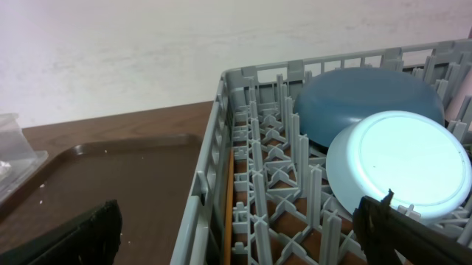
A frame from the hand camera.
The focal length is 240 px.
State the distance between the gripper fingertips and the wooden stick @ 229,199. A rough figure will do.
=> approx. 0.21 m
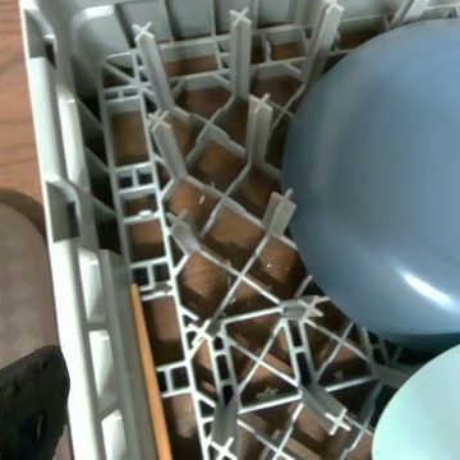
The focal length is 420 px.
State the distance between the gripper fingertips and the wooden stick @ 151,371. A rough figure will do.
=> approx. 0.18 m
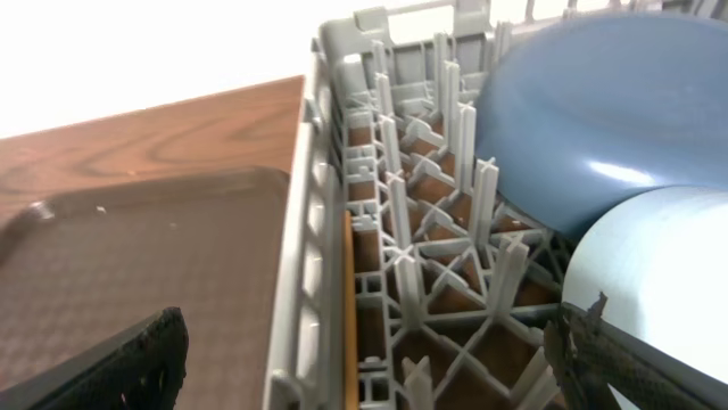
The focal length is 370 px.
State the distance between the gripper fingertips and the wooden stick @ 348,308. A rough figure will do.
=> approx. 0.15 m
